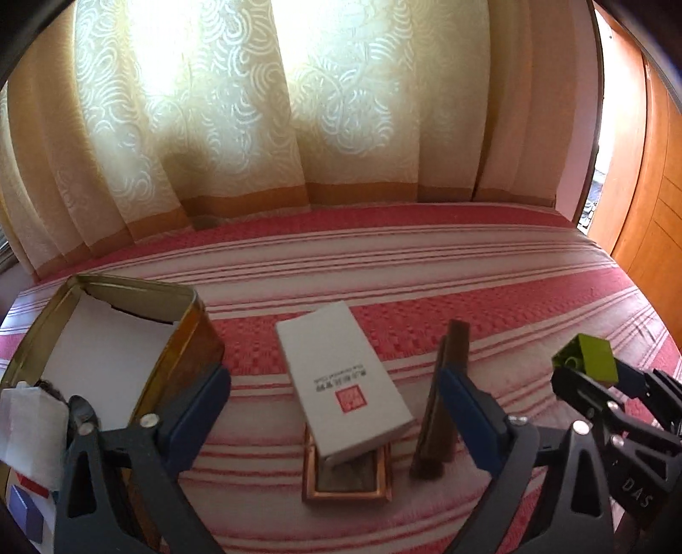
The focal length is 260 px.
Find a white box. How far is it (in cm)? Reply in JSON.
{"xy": [356, 410], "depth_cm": 9.8}
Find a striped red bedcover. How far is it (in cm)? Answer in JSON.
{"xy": [515, 272], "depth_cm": 23.3}
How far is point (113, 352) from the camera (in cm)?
15.5
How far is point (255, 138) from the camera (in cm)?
23.8
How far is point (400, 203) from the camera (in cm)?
33.8
